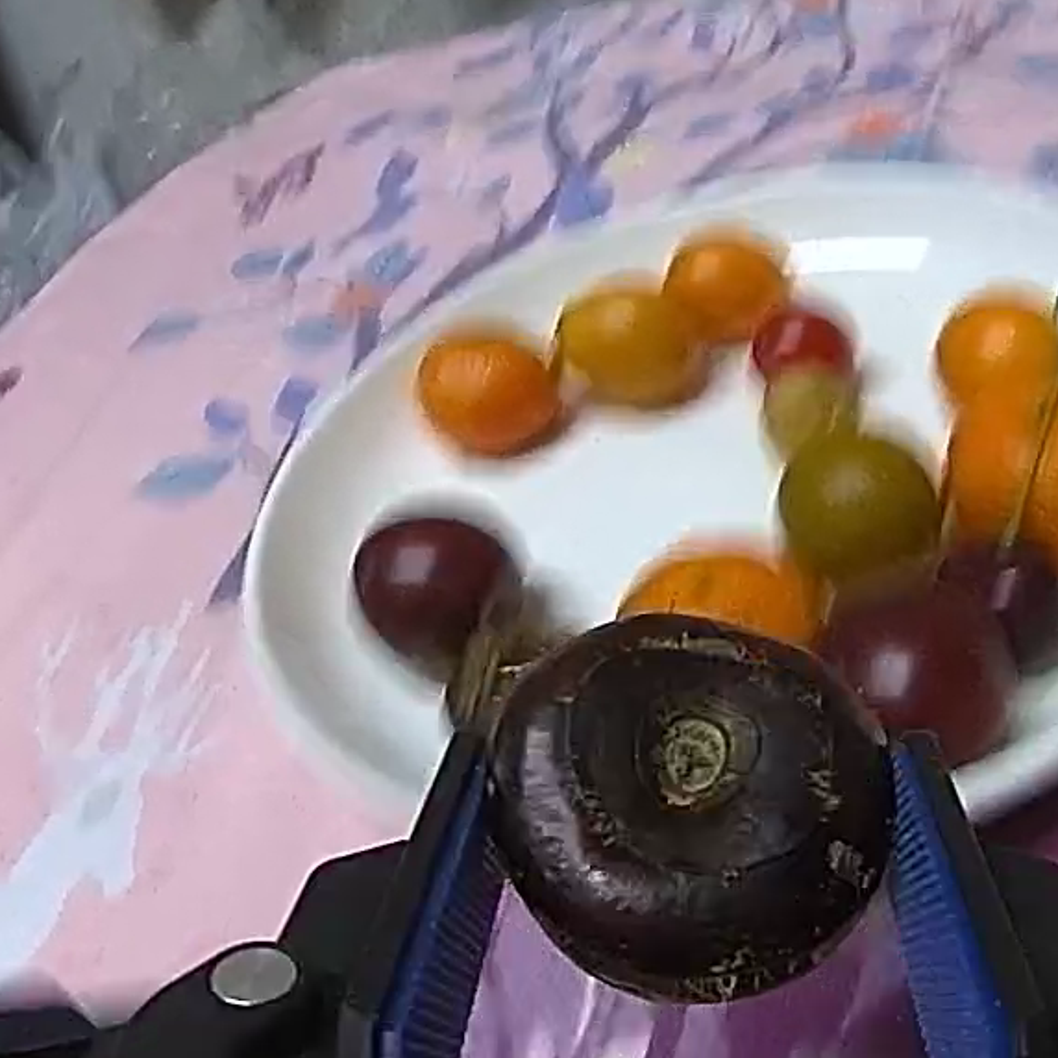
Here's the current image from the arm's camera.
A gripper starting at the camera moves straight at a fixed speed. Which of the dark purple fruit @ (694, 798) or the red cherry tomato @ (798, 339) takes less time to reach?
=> the dark purple fruit
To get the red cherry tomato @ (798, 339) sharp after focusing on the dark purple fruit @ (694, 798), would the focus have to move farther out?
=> yes
